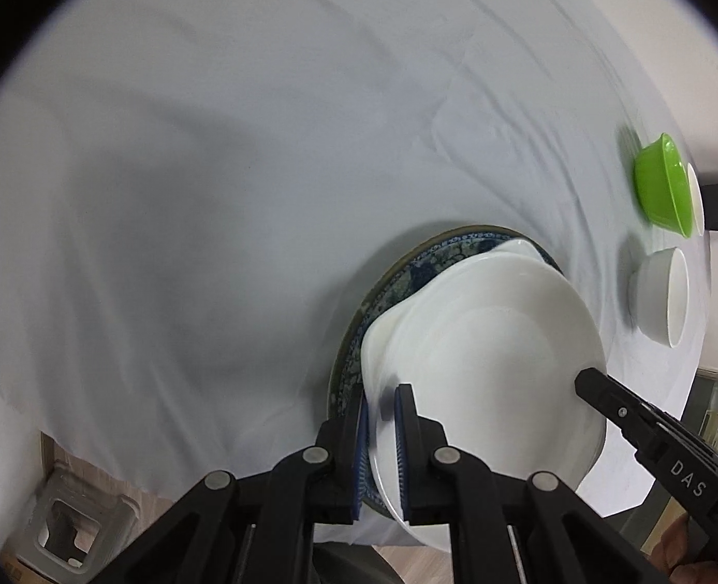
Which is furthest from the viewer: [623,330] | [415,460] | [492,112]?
[623,330]

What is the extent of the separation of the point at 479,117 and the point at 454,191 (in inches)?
2.44

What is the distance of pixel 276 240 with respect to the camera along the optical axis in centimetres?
14.3

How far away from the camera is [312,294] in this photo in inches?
5.89

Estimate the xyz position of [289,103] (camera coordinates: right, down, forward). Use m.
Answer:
(-0.037, -0.097, 0.140)

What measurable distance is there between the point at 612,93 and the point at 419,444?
0.45 meters

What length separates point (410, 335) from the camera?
0.13 meters

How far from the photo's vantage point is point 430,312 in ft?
0.43

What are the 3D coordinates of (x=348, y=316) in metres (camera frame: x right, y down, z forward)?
(-0.005, 0.012, 0.155)

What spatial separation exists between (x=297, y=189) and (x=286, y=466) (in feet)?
0.39

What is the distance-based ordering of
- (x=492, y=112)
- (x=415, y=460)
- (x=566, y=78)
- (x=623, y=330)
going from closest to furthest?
(x=415, y=460), (x=492, y=112), (x=566, y=78), (x=623, y=330)

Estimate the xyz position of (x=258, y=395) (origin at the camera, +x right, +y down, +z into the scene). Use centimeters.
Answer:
(-4.9, 5.0, 14.3)

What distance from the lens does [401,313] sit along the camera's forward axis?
12.3 centimetres

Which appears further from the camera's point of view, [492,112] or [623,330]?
[623,330]

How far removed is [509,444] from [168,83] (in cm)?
27.5

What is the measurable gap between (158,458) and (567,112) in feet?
1.29

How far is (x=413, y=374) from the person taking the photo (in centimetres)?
13.5

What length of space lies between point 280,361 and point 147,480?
110mm

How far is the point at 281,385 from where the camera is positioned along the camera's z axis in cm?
14.6

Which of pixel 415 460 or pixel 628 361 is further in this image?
pixel 628 361

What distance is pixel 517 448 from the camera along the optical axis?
0.495 ft

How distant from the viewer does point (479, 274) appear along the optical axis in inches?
5.49

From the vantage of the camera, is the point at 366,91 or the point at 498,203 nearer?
the point at 366,91
